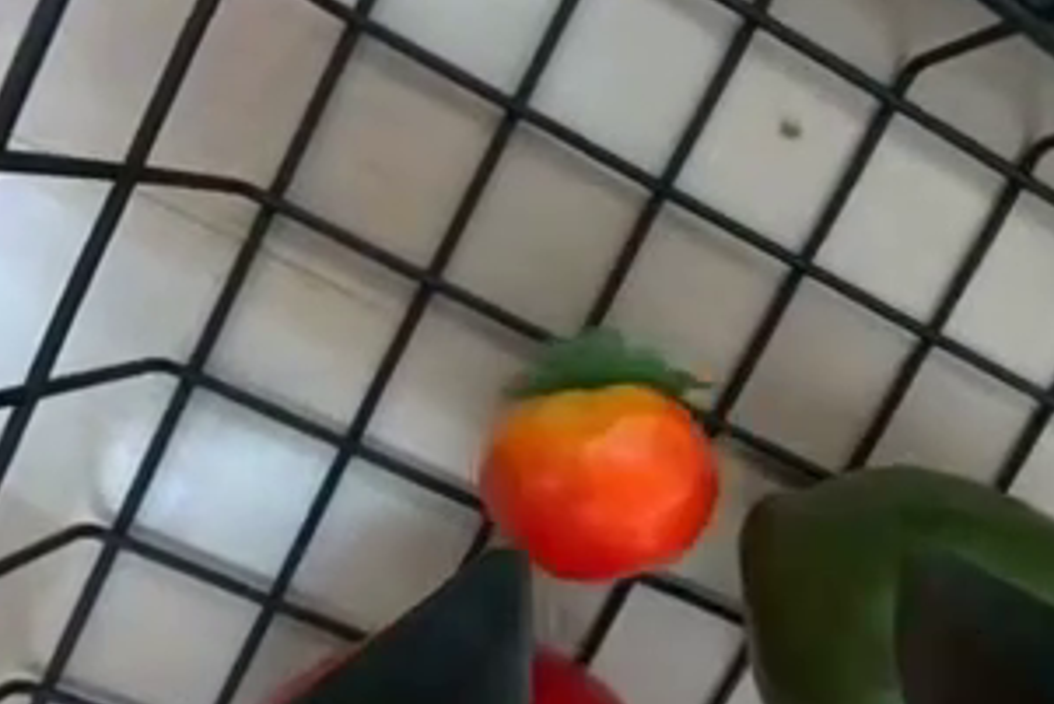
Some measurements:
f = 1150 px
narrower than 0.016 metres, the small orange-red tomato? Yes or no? no
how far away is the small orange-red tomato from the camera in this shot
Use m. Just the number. 0.154
